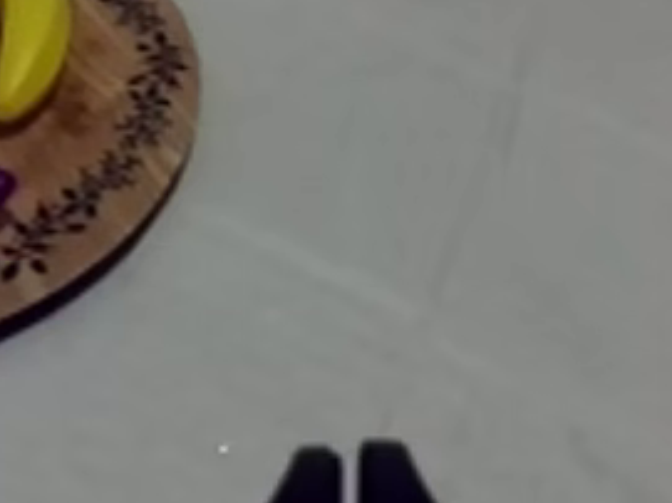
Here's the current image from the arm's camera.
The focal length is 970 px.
Operator: Tell me how far into the scene the surface at (266,58) sits, measured from the camera.
Robot: 43.8 centimeters.
Operator: What's the z-distance of the surface at (78,154) from the camera?
Robot: 35.7 centimeters.
Operator: How far into the scene is the counter @ (645,281), counting from the camera?
Robot: 39.4 centimeters.
Operator: Could you figure out which of the surface at (412,28) and the surface at (154,214) is farther away?
Robot: The surface at (412,28).
Operator: Give the depth of the surface at (212,355) relative to the camera.
Robot: 31.6 centimeters.
